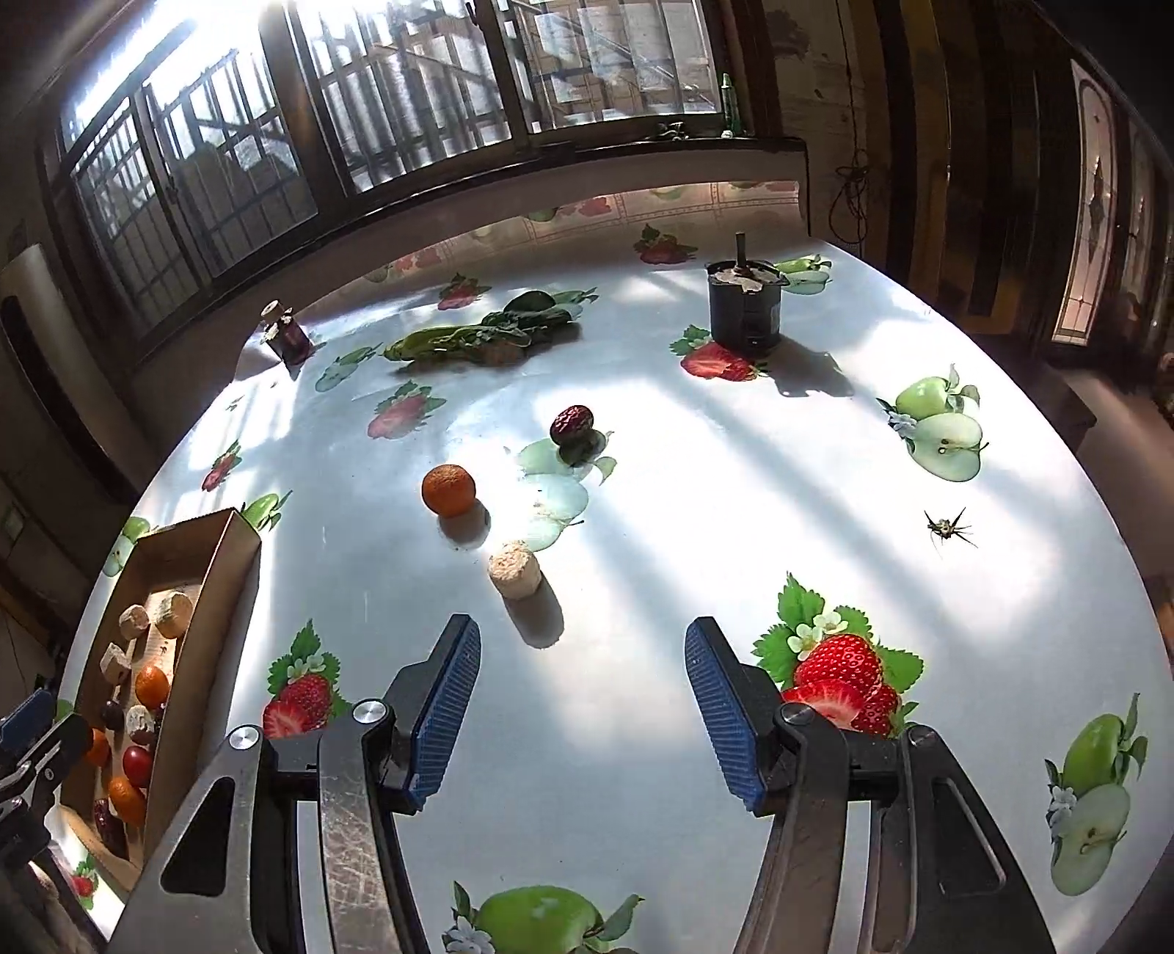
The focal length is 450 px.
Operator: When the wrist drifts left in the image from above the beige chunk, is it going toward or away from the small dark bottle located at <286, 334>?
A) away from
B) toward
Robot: B
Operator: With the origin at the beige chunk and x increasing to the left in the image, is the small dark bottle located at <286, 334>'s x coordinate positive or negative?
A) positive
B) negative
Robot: A
